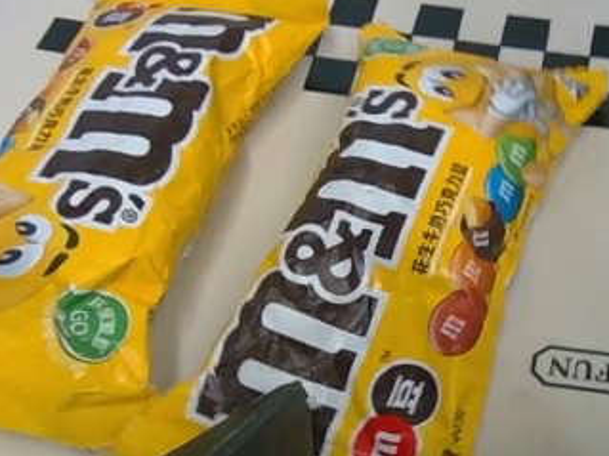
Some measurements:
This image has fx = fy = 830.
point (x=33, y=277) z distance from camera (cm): 16.7
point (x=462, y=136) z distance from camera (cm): 17.1
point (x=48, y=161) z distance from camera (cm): 18.6
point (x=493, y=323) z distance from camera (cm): 16.4
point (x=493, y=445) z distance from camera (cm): 15.6
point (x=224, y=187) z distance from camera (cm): 20.8
